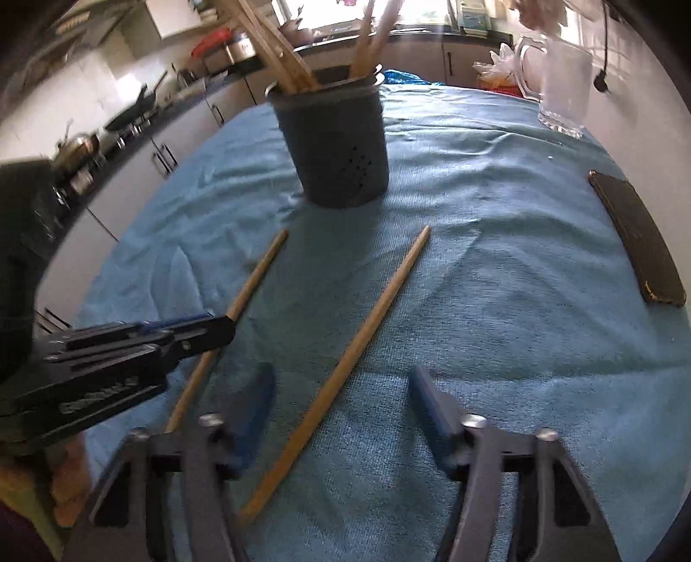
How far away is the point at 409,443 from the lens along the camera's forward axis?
0.108 meters

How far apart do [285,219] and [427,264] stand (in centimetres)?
12.0

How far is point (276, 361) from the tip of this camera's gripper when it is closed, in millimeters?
41

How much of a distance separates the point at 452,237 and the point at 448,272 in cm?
3.0

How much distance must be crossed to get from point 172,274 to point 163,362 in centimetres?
15.1

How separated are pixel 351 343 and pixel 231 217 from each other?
0.579 ft

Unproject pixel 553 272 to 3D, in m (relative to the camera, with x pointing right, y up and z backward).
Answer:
(0.140, 0.018, -0.133)

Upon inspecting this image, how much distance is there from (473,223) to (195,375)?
0.215 metres

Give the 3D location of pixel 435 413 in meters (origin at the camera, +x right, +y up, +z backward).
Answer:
(0.033, -0.040, -0.081)

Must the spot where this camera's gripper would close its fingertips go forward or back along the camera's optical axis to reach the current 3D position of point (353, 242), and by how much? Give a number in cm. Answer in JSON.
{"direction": "forward", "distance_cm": 5.0}

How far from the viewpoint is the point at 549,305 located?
0.124 metres

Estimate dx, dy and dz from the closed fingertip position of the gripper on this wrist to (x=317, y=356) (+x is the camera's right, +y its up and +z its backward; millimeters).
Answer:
(-14, 5, -13)

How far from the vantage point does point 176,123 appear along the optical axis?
31.58 inches

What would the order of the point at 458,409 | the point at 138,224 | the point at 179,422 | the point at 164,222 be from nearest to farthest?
the point at 458,409 → the point at 179,422 → the point at 164,222 → the point at 138,224

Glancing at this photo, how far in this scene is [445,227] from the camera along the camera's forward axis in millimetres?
170

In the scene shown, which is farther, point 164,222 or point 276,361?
point 164,222

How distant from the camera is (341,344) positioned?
143mm

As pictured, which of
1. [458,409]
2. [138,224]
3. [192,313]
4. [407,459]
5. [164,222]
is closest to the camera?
[458,409]

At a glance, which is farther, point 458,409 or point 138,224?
point 138,224

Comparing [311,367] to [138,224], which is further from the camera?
[138,224]

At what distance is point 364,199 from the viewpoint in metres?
0.195

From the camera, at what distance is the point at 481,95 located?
0.302 m

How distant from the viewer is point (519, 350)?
0.117m

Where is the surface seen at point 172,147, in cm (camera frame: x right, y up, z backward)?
(-72.0, 64.9, -83.4)

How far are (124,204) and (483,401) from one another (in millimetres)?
1127

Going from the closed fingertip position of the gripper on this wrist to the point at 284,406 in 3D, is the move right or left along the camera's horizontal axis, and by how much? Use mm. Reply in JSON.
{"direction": "left", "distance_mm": 31}

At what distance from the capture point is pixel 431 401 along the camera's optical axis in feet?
0.289
